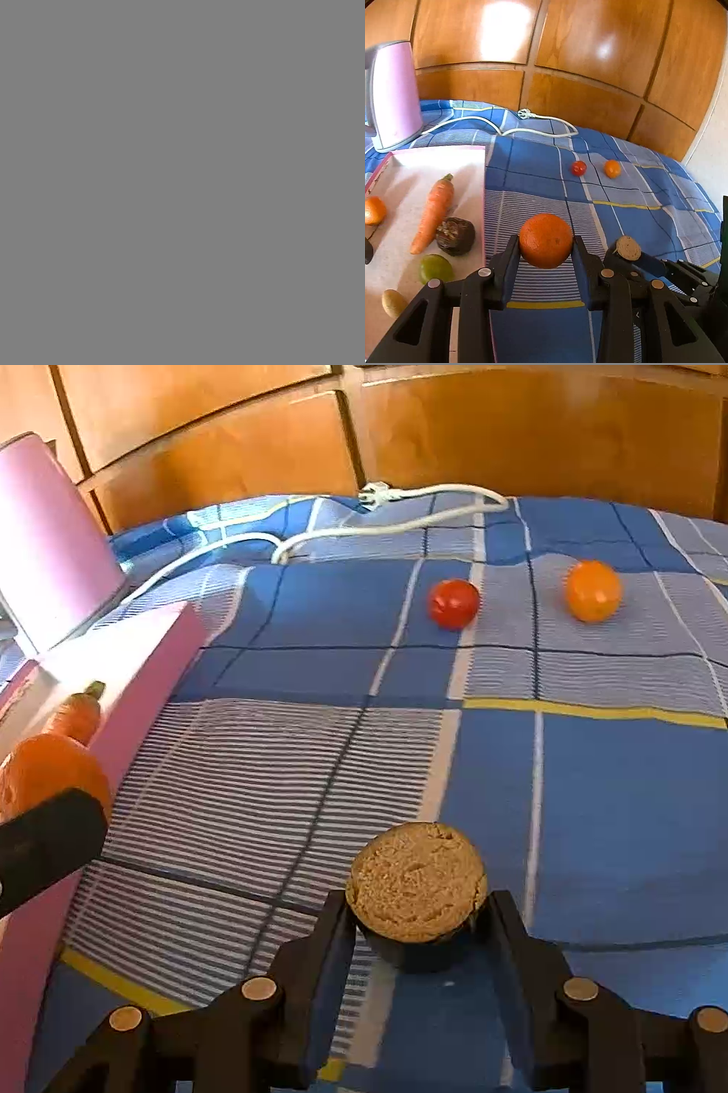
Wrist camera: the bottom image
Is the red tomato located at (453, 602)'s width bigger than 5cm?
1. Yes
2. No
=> 2
